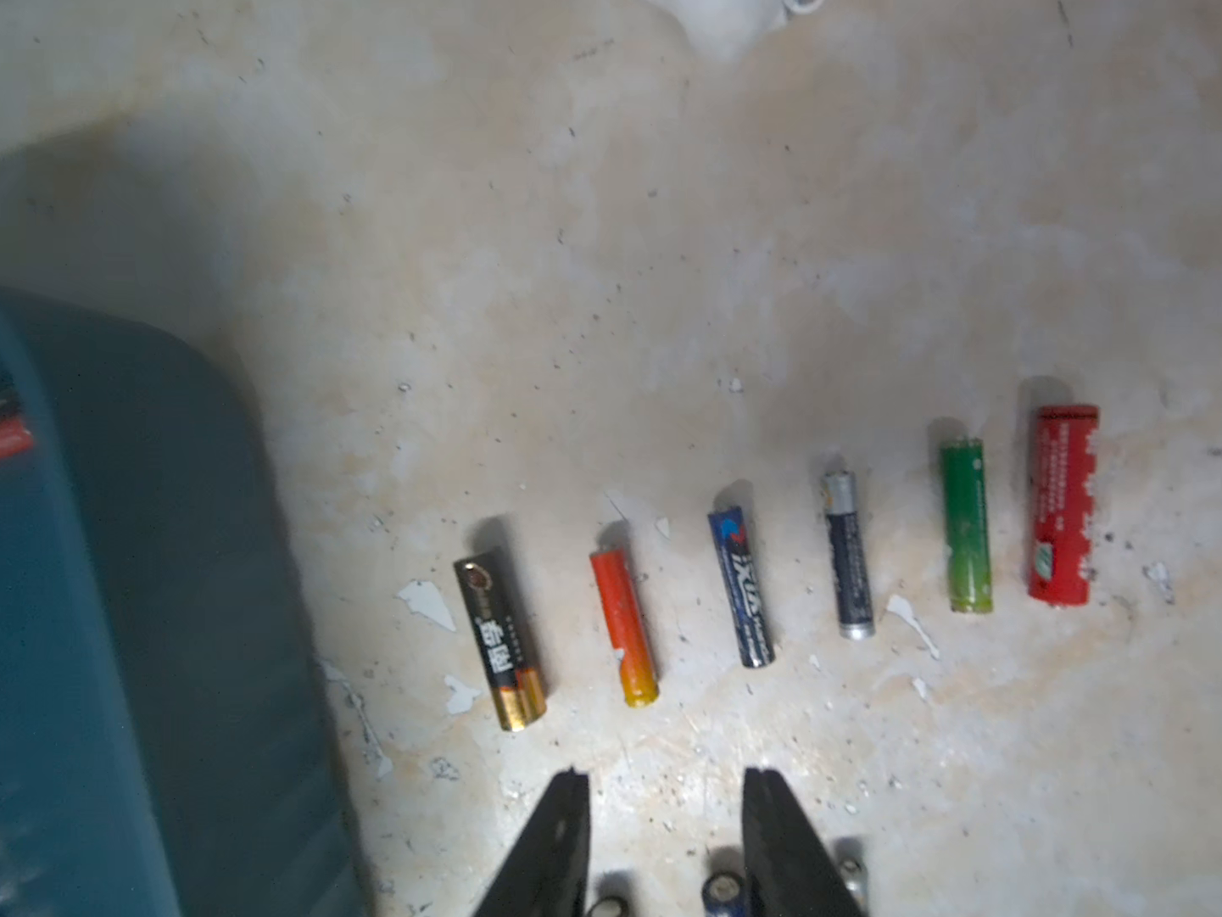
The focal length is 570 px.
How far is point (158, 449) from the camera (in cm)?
15.0
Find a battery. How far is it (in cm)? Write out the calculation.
Pixel: (733, 551)
Edge pixels: (724, 510), (760, 667)
Apparent size = sqrt((760 - 724)^2 + (667 - 510)^2) = 161 px
True size ≈ 4.2 cm
Distance = focal length * true size / apparent size = 570 * 4.2 / 161 = 14.9 cm
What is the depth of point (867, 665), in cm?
16.3
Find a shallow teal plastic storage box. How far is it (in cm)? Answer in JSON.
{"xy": [77, 802], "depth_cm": 19.5}
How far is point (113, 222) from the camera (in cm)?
18.4
